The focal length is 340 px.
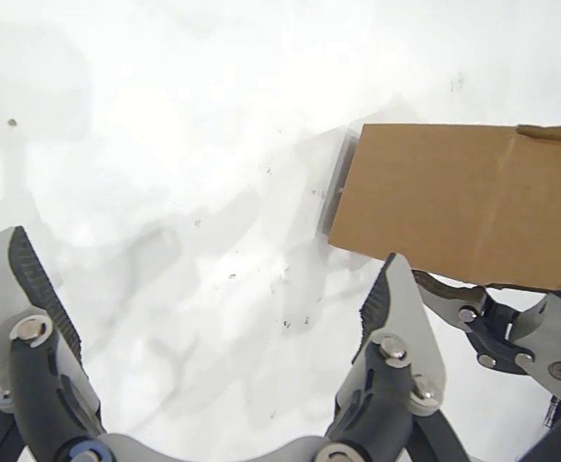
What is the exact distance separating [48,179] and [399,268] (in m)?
0.134

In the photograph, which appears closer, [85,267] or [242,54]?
[85,267]

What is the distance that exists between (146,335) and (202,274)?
0.044 meters

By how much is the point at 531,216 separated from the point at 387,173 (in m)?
0.071

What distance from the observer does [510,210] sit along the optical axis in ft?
0.593

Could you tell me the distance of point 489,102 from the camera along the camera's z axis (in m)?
0.382

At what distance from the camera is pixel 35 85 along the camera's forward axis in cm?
11.1

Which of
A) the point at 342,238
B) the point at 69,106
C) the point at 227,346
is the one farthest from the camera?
the point at 342,238

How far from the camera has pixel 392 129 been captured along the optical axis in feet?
0.707

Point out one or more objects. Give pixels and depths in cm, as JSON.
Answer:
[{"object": "carton", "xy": [459, 202], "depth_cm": 19.2}]

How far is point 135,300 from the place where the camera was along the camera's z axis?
15.6 centimetres

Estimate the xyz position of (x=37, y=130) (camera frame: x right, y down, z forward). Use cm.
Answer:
(-9.1, -3.9, 11.4)

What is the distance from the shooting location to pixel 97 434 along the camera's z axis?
0.202ft

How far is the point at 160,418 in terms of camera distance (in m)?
0.181

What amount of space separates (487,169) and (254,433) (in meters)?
0.220

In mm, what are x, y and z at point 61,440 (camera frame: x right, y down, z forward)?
(-41, 40, 55)

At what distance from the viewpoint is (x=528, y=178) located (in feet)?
0.585

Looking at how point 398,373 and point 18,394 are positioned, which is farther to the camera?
point 398,373
